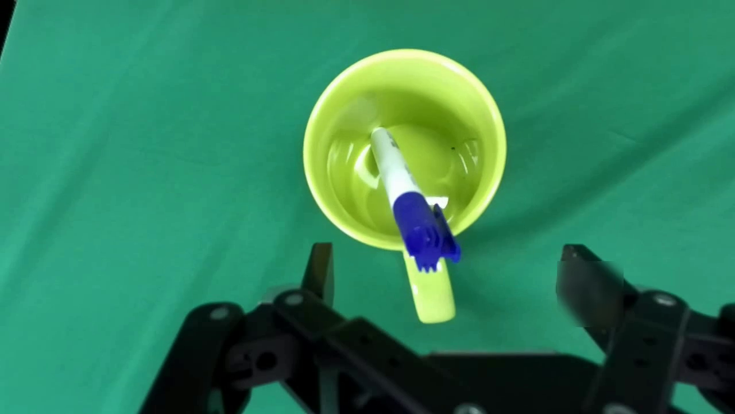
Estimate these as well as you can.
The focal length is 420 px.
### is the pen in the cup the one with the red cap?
no, the cap on that pen is blue.

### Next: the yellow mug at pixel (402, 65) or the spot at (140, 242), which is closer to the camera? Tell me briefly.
The yellow mug at pixel (402, 65) sits closer.

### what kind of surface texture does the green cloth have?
mostly plain with soft wrinkles

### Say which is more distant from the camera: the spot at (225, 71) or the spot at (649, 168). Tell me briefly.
It's the spot at (225, 71).

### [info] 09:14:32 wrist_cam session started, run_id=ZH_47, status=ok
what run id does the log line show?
ZH_47

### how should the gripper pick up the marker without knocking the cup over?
pinch the capped end and lift gently

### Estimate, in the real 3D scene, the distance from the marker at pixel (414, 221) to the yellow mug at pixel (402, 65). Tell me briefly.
roughly 74 mm

